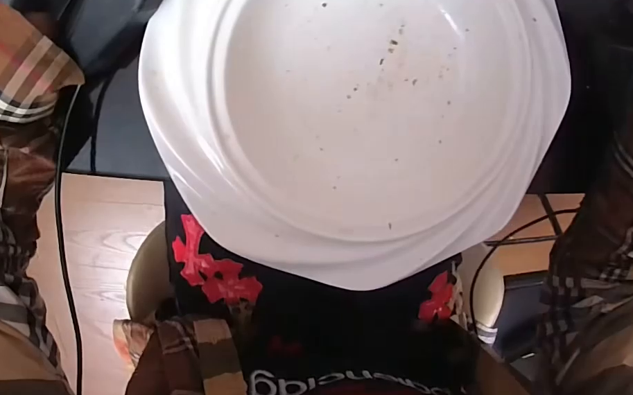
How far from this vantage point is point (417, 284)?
41.9 centimetres

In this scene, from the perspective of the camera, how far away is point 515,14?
0.184 metres

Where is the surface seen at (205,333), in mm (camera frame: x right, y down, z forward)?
(-86, 111, 322)

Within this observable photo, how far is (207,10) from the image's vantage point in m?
0.167

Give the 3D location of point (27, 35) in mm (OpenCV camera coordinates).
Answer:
(-123, -65, 141)

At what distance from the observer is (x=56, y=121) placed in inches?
7.91

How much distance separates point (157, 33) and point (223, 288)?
0.276 meters

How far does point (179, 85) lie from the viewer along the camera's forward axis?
17.9 centimetres

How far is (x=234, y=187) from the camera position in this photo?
0.671 ft

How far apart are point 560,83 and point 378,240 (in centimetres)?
13.2

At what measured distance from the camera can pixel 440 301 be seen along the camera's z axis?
438 millimetres

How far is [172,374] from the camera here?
0.270m

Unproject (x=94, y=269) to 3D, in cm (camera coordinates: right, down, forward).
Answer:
(-63.1, 22.8, 110.3)

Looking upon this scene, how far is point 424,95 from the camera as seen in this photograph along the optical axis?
0.229 metres
